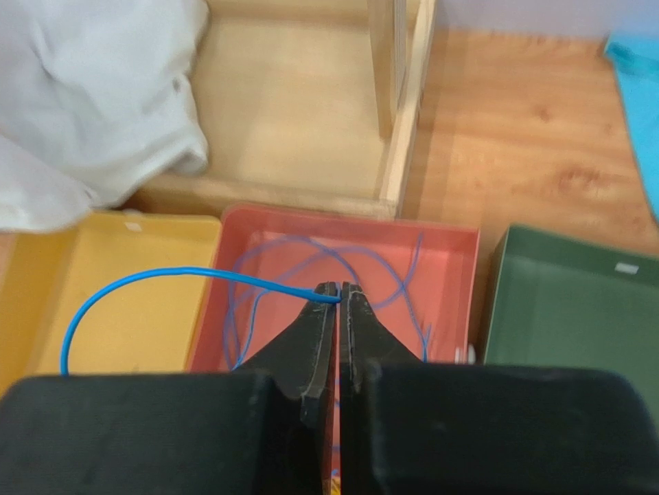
dist the red tray seen at (347, 224) to the point at (55, 84) (inches)	12.0
the yellow tray seen at (129, 310) / the point at (377, 256) distance (inches)	9.1
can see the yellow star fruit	no
